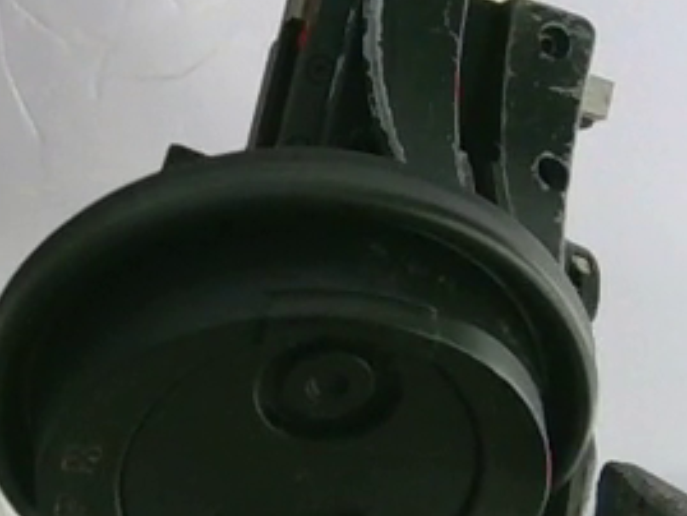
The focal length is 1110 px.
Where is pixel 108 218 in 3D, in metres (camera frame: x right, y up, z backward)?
(-0.030, 0.005, -0.139)

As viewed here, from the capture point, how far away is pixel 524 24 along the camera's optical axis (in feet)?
0.81

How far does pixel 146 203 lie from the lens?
0.451 feet

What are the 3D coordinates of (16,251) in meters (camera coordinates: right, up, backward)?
(-0.230, 0.004, -0.763)

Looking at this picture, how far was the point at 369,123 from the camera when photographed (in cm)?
23.3

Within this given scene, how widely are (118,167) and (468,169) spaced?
0.54m

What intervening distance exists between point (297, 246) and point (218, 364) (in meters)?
0.02

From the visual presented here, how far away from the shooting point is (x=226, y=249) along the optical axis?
0.455 feet

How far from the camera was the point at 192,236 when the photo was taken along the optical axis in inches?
5.50

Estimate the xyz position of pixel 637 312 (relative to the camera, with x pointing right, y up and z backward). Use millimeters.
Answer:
(192, -37, -739)

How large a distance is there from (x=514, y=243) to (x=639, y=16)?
55.5 cm

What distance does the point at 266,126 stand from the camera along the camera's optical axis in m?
0.25

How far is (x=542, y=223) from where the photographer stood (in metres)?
0.22

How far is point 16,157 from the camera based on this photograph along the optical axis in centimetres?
73.4

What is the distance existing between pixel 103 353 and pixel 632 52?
1.913 ft

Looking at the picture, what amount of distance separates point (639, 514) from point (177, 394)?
0.06 m

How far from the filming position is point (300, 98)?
24.1 centimetres
